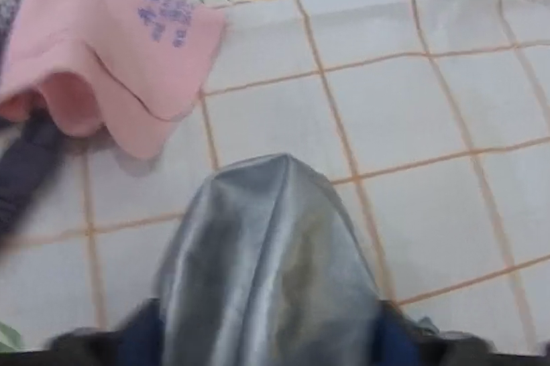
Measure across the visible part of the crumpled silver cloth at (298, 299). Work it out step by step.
True size ≈ 5.4 cm
Endpoints: (158, 308), (378, 294)
Apparent size = √((378 - 158)² + (308 - 294)²) = 220 px
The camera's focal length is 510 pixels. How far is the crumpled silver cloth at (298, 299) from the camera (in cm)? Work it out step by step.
Depth = focal length · true size / apparent size = 510 · 5.4 / 220 = 12.5 cm
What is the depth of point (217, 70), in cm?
19.4
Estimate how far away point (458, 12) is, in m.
0.207
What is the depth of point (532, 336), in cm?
16.0
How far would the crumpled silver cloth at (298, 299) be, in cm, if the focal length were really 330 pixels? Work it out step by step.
Depth = focal length · true size / apparent size = 330 · 5.4 / 220 = 8.1 cm
